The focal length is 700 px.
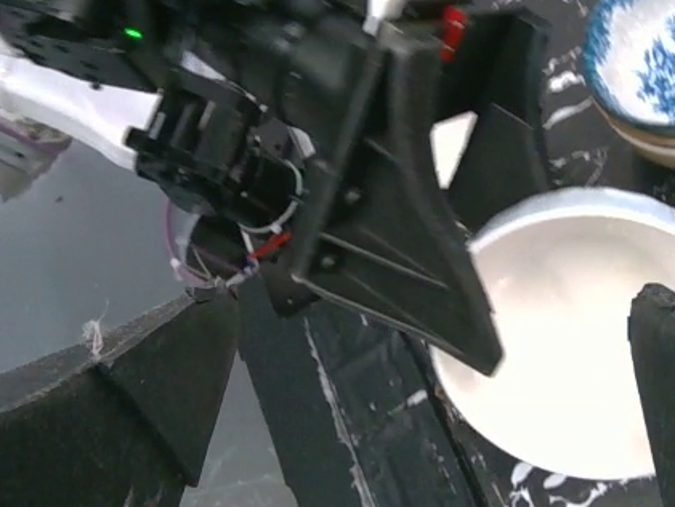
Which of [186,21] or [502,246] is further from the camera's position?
[186,21]

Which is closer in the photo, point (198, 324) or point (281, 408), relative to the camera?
point (198, 324)

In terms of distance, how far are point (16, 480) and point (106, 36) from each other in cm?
26.3

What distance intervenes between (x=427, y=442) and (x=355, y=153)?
0.892ft

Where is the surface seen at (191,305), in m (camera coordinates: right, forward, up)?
(-0.025, 0.132, -0.009)

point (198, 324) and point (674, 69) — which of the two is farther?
point (674, 69)

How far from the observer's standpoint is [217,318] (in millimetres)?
143

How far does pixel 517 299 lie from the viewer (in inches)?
10.54

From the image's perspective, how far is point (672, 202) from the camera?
0.410m

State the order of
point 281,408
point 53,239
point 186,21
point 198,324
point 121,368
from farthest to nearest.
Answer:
1. point 53,239
2. point 281,408
3. point 186,21
4. point 198,324
5. point 121,368

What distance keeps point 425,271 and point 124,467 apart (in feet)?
0.503

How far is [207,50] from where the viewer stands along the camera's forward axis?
0.301 m

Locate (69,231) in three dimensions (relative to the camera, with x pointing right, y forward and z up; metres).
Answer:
(-0.259, 0.746, 0.023)

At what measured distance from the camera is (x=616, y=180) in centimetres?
43.7

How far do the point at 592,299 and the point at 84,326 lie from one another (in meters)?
0.528

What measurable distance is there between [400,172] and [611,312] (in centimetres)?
10.6

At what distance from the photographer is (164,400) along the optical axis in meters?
0.119

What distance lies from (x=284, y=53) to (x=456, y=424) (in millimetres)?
270

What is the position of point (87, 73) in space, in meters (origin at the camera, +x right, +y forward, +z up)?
(-0.113, 0.342, 0.084)

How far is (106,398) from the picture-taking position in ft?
0.334

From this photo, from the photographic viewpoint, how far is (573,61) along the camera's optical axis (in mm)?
490

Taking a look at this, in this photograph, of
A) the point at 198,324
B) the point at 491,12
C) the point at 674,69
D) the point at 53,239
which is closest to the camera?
the point at 198,324

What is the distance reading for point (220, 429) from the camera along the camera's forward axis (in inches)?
21.51
